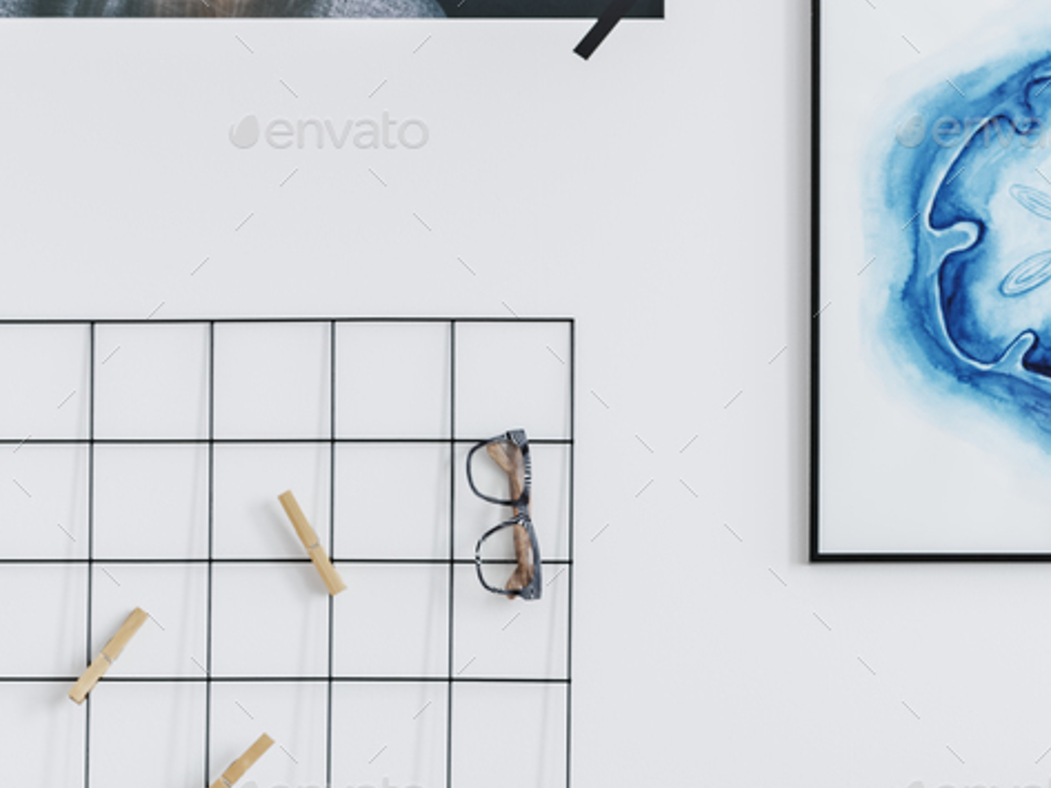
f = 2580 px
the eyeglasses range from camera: 7.1 feet.
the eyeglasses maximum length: 0.4 feet.
